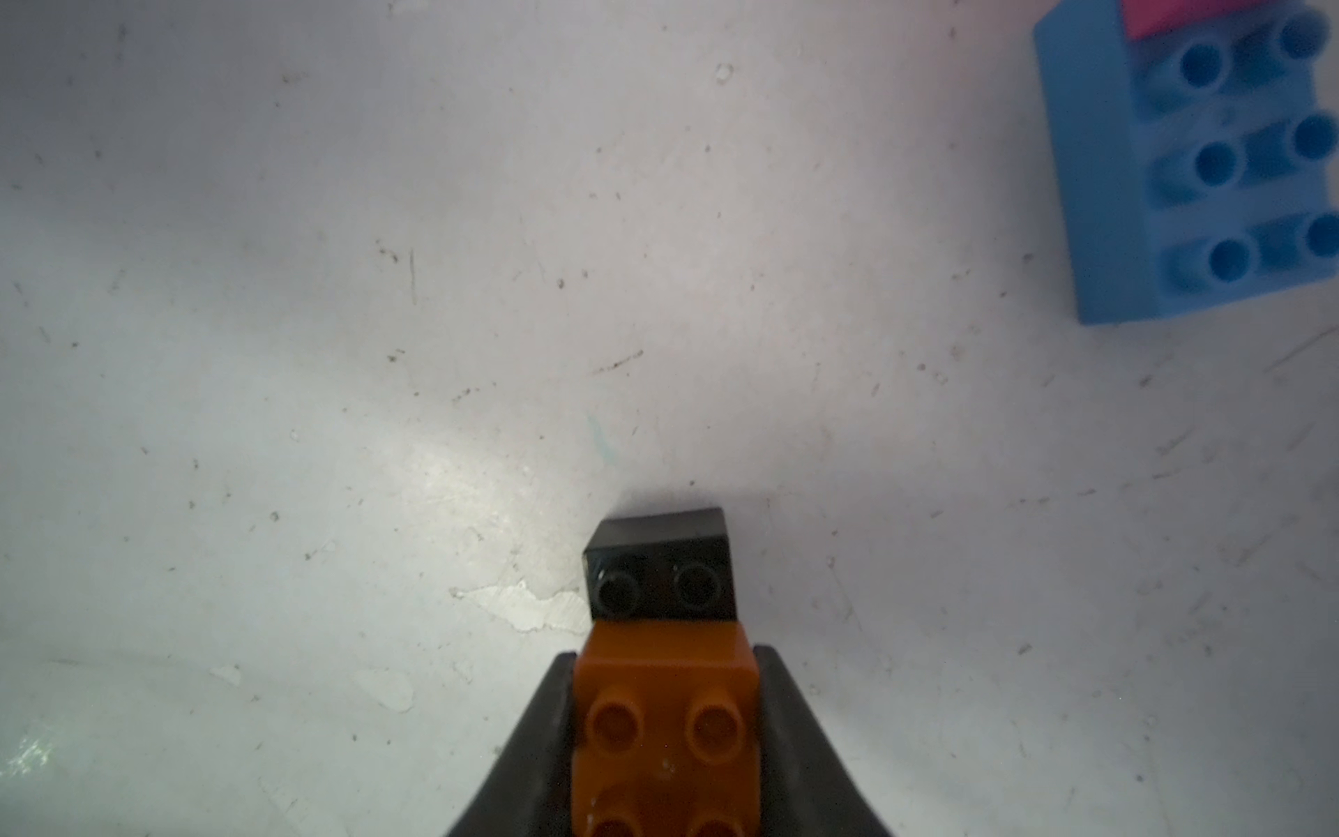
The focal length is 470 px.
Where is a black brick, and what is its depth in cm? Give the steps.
Location: (661, 572)
Endpoints: (586, 579), (731, 563)
Apparent size = sqrt((731 - 586)^2 + (579 - 563)^2) = 146 px
Physical size: about 3.1 cm
Depth = focal length * physical size / apparent size = 470 * 3.1 / 146 = 10.0 cm
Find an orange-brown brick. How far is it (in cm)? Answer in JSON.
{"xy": [667, 731], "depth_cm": 8.0}
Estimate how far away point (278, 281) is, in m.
0.118
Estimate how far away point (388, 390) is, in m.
0.119
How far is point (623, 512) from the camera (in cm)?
11.9
